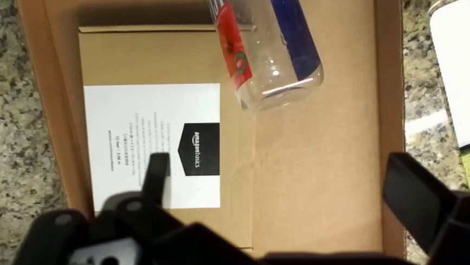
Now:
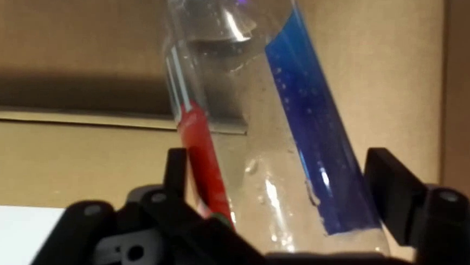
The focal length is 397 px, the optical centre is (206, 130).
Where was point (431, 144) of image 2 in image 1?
[369, 33]
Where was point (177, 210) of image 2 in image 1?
on the gripper
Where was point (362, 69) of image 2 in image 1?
out of view
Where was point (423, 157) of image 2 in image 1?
[365, 41]
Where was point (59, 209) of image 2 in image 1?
[148, 85]
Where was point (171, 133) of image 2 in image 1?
[213, 33]
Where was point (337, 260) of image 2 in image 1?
on the gripper
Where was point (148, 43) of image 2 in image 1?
out of view
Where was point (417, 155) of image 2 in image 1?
[361, 40]
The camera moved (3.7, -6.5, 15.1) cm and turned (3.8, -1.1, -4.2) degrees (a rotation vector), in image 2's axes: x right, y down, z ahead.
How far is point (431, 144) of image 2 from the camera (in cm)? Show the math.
In image 1: (369, 33)
Lens distortion: small
Without the rotation = (369, 33) rotated by (-3.8, 1.1, 4.2) degrees = (382, 72)
Parallax in y = 72 - 144 = -72 px
Pixels from centre = 72 - 130 = -58 px
Depth = (focal length × move down - pixels from centre × move ahead) / parallax = (397 × (-6.5) - (-58) × 15.1) / (-72) = (-2580.5 - (-875.8)) / (-72) = -1704.7 / (-72) = 23.7 cm
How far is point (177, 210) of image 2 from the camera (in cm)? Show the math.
In image 1: it moves with the camera, so can't triangulate
Estimated depth ≈ 11.3 cm
